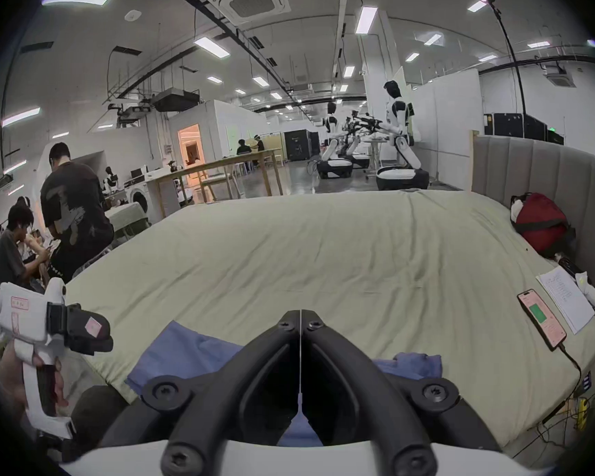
Of the surface at (410, 239) and the surface at (343, 219), which lies nearer to the camera? Answer in a sentence.
Between the surface at (410, 239) and the surface at (343, 219), the one that comes first in depth is the surface at (410, 239).
Give me the range from the camera to the surface at (350, 83). Answer in a sentence.
In camera coordinates, the surface at (350, 83) has a depth of 613cm.
What's the z-distance of the surface at (225, 110) from the camera? Answer in a sentence.
From where the picture was taken, the surface at (225, 110) is about 610cm away.
Find the distance between the surface at (327, 70) and the camera. Tell me briefly.
The camera is separated from the surface at (327, 70) by 615cm.
